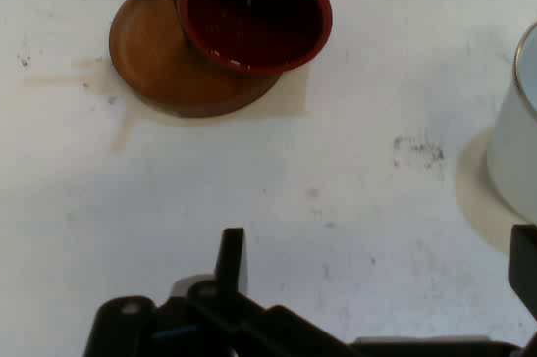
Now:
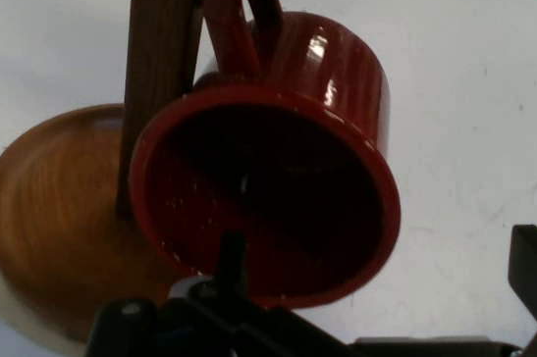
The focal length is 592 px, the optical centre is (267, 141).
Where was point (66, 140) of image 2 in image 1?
[143, 6]
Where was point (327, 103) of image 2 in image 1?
out of view
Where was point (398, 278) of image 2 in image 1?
[377, 35]
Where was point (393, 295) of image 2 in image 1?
[374, 47]
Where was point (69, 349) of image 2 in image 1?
[183, 122]
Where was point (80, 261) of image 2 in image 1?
[174, 76]
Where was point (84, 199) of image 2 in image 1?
[166, 40]
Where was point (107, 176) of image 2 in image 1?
[175, 22]
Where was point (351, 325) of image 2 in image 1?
[346, 71]
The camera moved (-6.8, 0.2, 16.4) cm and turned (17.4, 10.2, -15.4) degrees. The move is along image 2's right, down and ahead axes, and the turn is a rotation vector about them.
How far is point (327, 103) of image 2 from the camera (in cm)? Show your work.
Match in image 1: out of view, so can't triangulate
Estimated depth ~ 20.0 cm
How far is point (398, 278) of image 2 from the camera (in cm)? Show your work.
Match in image 1: (377, 35)
Lens distortion: small
Corrected for the turn = (377, 35) rotated by (-17.4, -10.2, 15.4) degrees = (270, 233)
Shift in x = 270 - 398 = -128 px
Pixels from centre = 270 - 267 = 3 px
Depth = (focal length * move right - pixels from centre * move ahead) / shift = (592 * (-6.8) - 3 * 16.4) / (-128) = (-4025.6 - 49.2) / (-128) = -4074.8 / (-128) = 31.8 cm
